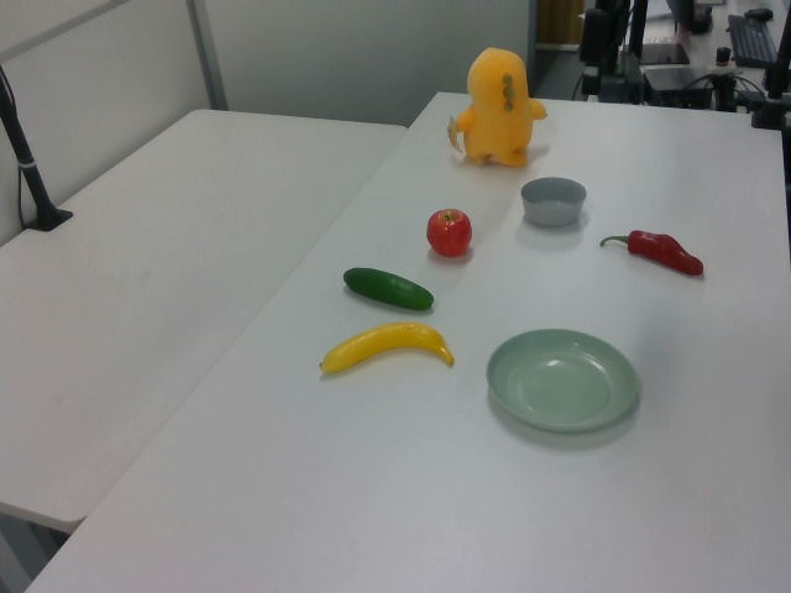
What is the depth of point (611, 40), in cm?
91.6
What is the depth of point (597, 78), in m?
0.936
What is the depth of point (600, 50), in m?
0.895
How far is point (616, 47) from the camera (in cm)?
100.1
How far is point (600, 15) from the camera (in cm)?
88.2
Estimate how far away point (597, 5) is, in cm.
90.5
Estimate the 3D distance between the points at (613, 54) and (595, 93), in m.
0.096
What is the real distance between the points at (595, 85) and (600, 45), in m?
0.057
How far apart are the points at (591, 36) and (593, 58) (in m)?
0.026
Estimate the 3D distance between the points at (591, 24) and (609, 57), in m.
0.130
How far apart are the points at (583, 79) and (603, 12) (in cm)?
8.7
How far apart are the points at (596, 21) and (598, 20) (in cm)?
0.3
